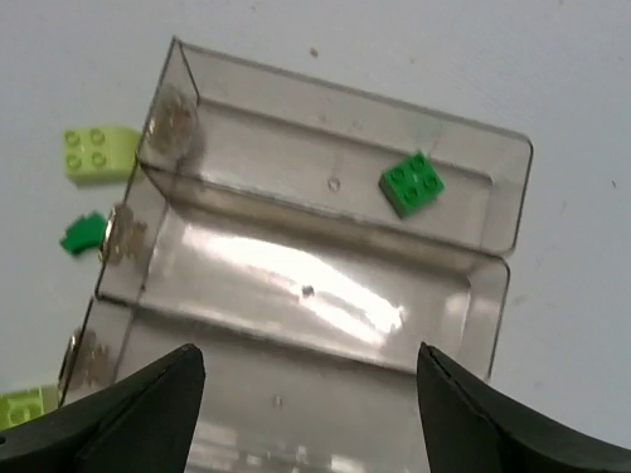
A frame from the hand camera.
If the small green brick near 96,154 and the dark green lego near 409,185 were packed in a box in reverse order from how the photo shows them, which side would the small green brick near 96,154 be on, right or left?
right
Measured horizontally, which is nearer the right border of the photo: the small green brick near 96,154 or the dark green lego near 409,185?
the dark green lego
